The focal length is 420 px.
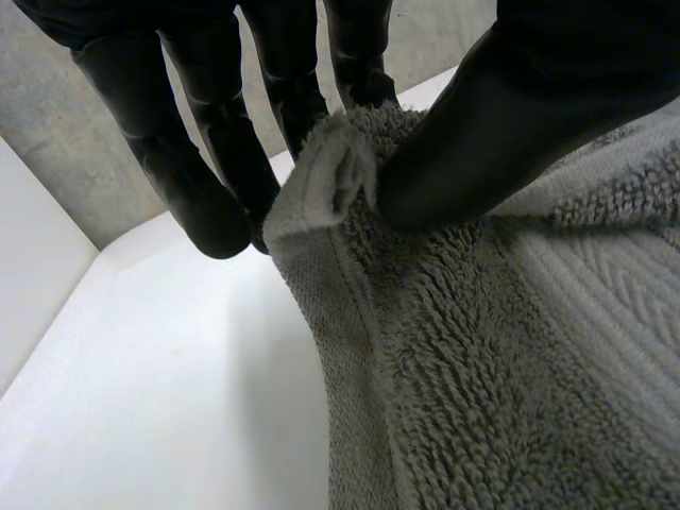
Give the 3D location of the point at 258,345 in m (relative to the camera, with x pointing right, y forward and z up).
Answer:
(-0.045, 0.229, -0.048)

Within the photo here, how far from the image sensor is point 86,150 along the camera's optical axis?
50.5 cm

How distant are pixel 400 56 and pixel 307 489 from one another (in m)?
0.527

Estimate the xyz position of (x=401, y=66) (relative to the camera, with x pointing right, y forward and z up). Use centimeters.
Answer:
(7.8, 54.3, 25.1)

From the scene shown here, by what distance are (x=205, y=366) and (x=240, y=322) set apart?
0.109ft

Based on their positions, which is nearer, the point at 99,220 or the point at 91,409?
the point at 91,409

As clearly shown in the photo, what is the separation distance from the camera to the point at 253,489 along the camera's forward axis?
6.22 inches

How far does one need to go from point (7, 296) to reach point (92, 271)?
11.1 centimetres

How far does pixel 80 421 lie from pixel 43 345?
15.9cm

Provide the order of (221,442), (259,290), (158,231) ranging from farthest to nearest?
(158,231) > (259,290) > (221,442)

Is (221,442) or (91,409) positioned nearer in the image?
(221,442)

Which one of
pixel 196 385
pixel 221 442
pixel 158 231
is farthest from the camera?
pixel 158 231

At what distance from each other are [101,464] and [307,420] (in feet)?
0.374

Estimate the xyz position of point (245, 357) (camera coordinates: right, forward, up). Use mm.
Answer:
(-51, 225, -54)

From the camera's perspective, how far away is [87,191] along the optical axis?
1.724ft

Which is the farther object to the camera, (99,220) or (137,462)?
(99,220)

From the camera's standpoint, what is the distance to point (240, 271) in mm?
312

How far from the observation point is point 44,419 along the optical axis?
259mm

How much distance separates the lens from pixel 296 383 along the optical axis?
0.194 metres

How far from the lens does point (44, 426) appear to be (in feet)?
0.829

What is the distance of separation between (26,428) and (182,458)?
0.481 ft

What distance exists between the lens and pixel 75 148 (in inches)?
19.75

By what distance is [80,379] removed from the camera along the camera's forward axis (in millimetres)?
281
